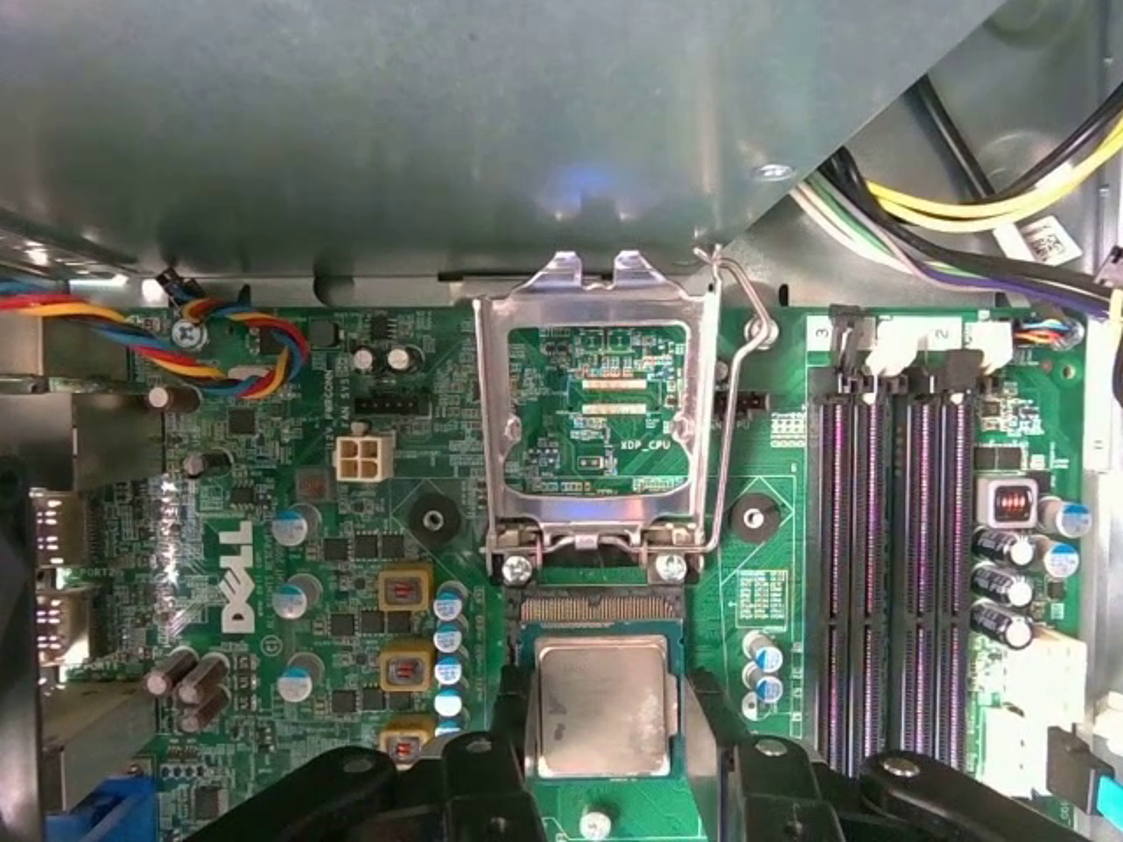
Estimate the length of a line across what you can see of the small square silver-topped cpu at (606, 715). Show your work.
True span ≈ 3.2 cm
Opposite edges: (605, 638), (607, 776)
Span in pixels = √((607 - 605)² + (776 - 638)²) = 138 px
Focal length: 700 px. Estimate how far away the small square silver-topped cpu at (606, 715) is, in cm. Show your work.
Depth = focal length × true span / span in pixels = 700 × 3.2 / 138 = 16.2 cm
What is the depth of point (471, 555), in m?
0.161
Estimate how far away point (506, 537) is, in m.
0.157
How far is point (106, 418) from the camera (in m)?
0.139
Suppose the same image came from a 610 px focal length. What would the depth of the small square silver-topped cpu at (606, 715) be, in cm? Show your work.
Depth = focal length × true span / span in pixels = 610 × 3.2 / 138 = 14.1 cm
